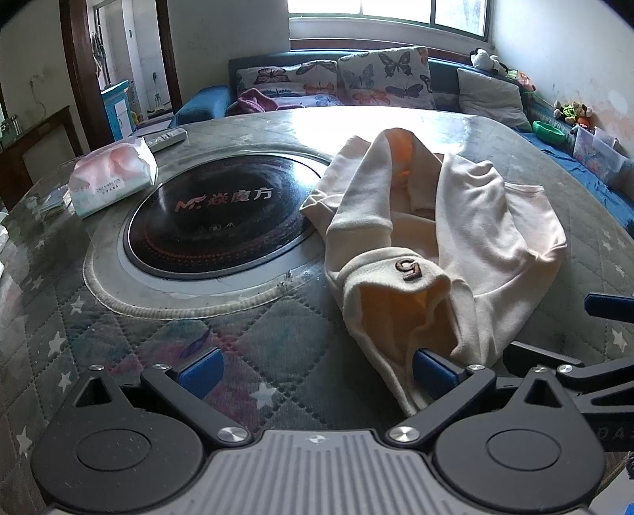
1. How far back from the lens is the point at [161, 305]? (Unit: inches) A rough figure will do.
8 in.
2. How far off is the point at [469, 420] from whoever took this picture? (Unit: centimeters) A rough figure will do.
6 cm.
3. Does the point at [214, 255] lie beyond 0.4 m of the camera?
No.
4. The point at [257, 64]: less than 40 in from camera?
No.
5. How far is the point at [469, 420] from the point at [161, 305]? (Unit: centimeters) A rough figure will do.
22 cm.
